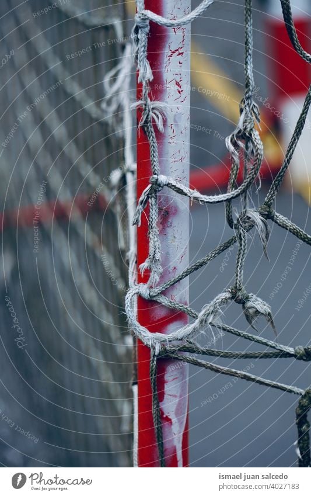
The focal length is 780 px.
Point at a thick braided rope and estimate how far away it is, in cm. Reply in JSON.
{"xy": [235, 373], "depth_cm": 87.7}
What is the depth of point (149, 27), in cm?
82.0
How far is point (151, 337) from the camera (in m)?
0.86
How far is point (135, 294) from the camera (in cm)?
87.5
